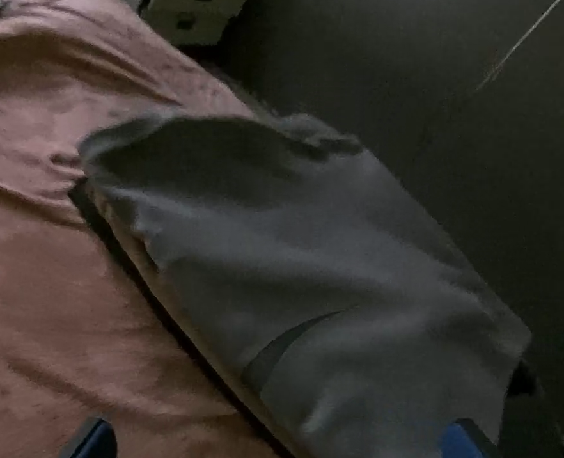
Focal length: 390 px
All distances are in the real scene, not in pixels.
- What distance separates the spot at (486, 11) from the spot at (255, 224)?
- 112.4 cm
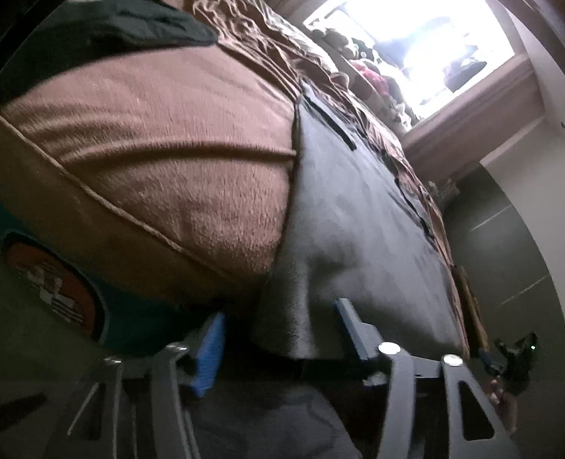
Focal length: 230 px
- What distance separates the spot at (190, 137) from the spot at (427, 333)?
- 32.7 cm
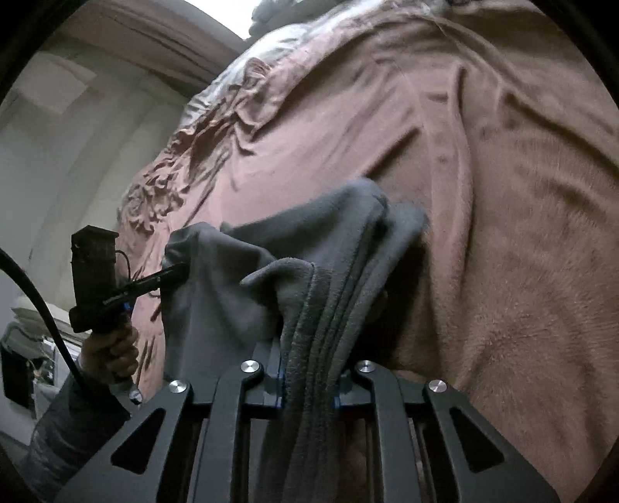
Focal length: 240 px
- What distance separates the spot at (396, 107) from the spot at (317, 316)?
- 24.4 cm
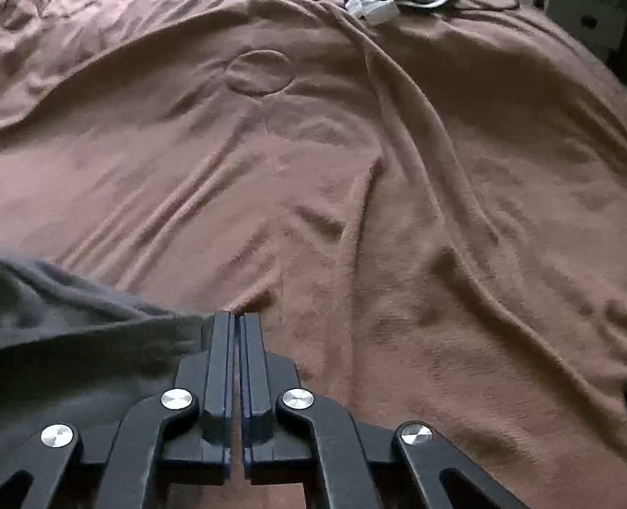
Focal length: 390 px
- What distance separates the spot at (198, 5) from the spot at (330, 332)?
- 40.1 cm
